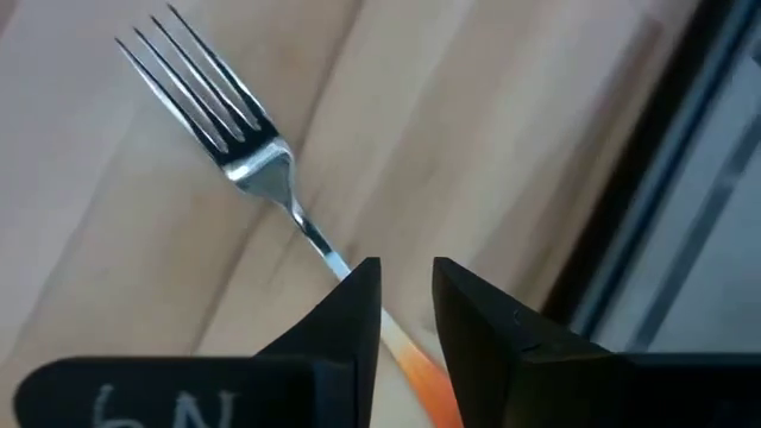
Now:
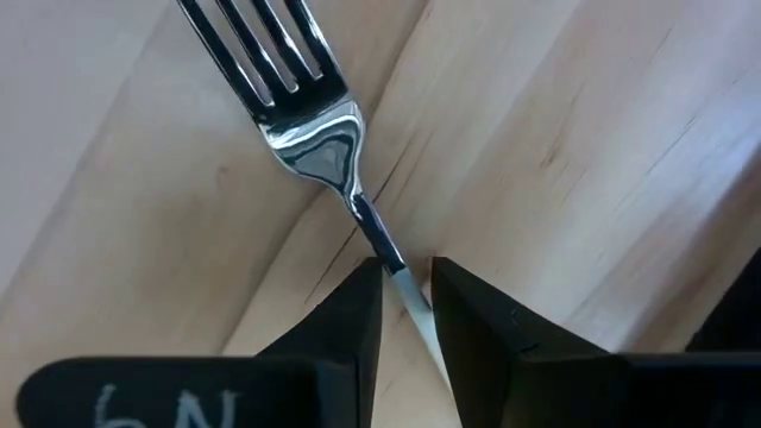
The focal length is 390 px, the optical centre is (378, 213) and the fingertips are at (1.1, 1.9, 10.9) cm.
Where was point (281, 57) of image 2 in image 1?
[231, 119]
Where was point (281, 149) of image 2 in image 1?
[237, 180]
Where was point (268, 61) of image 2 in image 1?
[220, 125]
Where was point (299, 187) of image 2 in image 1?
[252, 206]
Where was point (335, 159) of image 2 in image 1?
[275, 186]
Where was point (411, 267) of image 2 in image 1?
[339, 257]
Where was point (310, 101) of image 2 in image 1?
[254, 146]
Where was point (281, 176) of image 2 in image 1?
[237, 200]
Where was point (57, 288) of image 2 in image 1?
[78, 296]
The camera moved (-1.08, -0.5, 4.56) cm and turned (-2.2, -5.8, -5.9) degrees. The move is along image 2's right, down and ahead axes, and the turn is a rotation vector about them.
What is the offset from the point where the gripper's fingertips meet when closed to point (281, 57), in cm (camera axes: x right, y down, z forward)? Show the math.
In image 1: (231, 119)
Lens distortion: small
Corrected for the turn = (231, 119) rotated by (2.2, 5.8, 5.9) degrees = (284, 94)
Shift in y = 94 − 57 = 37 px
Pixels from centre = 94 − 213 = -119 px
Depth = (focal length × move down − pixels from centre × move ahead) / shift = (390 × (-0.5) − (-119) × 4.56) / 37 = (-195 − (-542.64)) / 37 = 347.64 / 37 = 9.4 cm
Right of the camera = (x − centre x) × depth / focal length = (281 − 378) × 9.4 / 390 = -2.3 cm
Down from the camera = (y − centre y) × depth / focal length = (57 − 213) × 9.4 / 390 = -3.8 cm
From the fingertips = (right, down, depth) − fingertips = (-2.3, -3.8, 9.4) − (1.1, 1.9, 10.9) = (-3.4, -5.7, -1.5) cm
Between the fingers? no
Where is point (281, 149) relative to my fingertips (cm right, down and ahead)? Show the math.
In image 1: (237, 180)
Lens distortion: small
Corrected for the turn = (237, 180) rotated by (2.2, 5.8, 5.9) degrees = (284, 154)
Shift in y = 154 − 149 = 5 px, too small to triangulate
Estimated depth ≈ 9.8 cm
Right of the camera = (x − centre x) × depth / focal length = (281 − 378) × 9.8 / 390 = -2.4 cm
Down from the camera = (y − centre y) × depth / focal length = (149 − 213) × 9.8 / 390 = -1.6 cm
From the fingertips = (right, down, depth) − fingertips = (-2.4, -1.6, 9.8) − (1.1, 1.9, 10.9) = (-3.5, -3.5, -1.1) cm
Between the fingers? no
